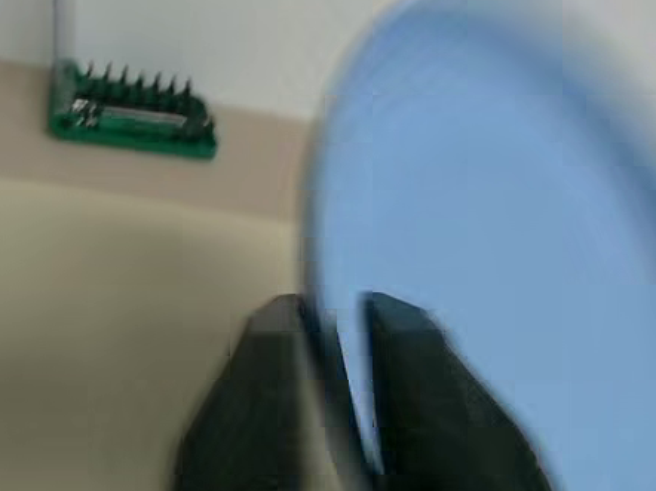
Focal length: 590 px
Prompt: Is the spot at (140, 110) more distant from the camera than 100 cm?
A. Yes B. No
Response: B

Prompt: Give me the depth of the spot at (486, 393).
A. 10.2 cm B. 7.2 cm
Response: B

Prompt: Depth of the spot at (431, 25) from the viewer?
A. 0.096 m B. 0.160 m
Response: B

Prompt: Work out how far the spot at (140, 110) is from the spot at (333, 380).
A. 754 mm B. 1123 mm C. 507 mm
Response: C

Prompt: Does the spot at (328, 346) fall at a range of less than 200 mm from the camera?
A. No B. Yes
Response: B

